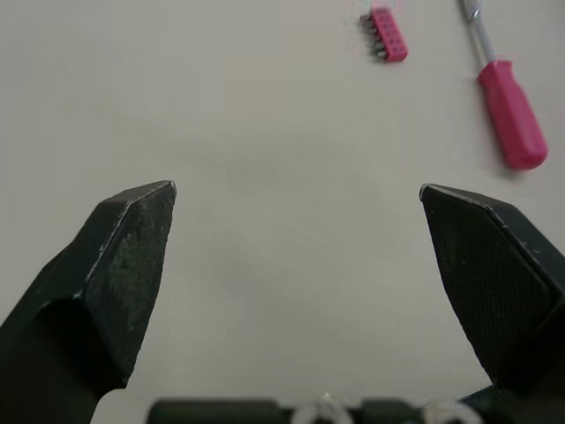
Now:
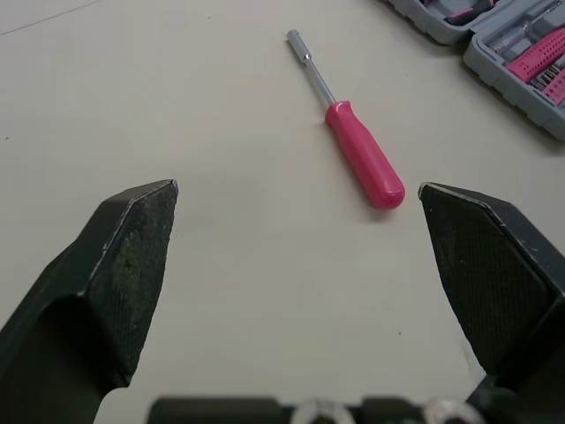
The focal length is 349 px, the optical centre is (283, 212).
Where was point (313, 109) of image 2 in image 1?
[468, 66]
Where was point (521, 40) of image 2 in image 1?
out of view
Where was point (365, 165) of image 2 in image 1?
[513, 125]
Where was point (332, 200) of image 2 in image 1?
[467, 151]
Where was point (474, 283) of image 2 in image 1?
on the gripper
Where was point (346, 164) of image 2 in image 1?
[489, 123]
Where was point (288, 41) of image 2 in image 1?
out of view
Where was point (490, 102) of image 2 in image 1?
out of view
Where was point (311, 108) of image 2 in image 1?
[465, 64]
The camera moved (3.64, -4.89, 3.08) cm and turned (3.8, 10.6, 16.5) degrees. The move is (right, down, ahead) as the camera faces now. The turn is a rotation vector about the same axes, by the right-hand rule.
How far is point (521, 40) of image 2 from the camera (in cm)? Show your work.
Same point in image 1: out of view, so can't triangulate
Depth by eye ~ 33.4 cm
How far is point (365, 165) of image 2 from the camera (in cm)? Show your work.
Same point in image 1: (513, 125)
Lens distortion: small
Corrected for the turn = (513, 125) rotated by (-3.8, -10.6, -16.5) degrees = (401, 109)
Shift in y = 109 - 165 = -56 px
Pixels from centre = 109 - 212 = -103 px
Depth = (focal length * move down - pixels from centre * move ahead) / shift = (349 * (-4.89) - (-103) * 3.08) / (-56) = (-1706.61 - (-317.24)) / (-56) = -1389.37 / (-56) = 24.8 cm
